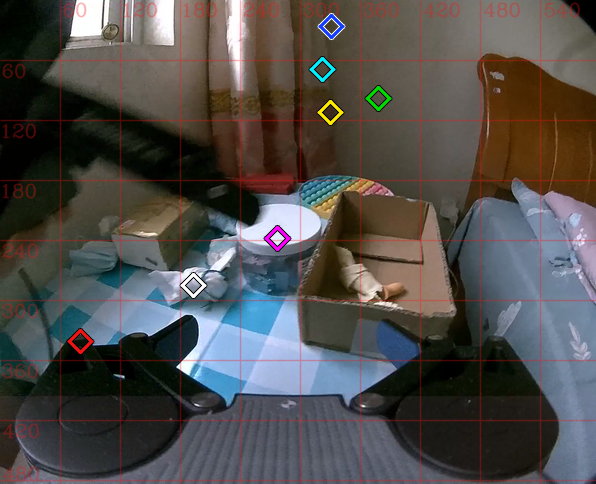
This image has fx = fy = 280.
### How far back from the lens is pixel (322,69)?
It's 851 millimeters away.

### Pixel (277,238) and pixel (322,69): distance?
~886 millimeters

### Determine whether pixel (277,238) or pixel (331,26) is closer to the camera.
Pretty sure it's pixel (277,238).

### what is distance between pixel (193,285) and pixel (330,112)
Close to 1004 millimeters.

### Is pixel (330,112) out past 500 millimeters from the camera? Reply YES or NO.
YES.

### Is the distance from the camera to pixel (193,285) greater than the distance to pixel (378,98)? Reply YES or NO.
NO.

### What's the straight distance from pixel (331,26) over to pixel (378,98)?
I'd say 379 millimeters.

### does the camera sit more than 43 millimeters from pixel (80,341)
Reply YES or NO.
YES.

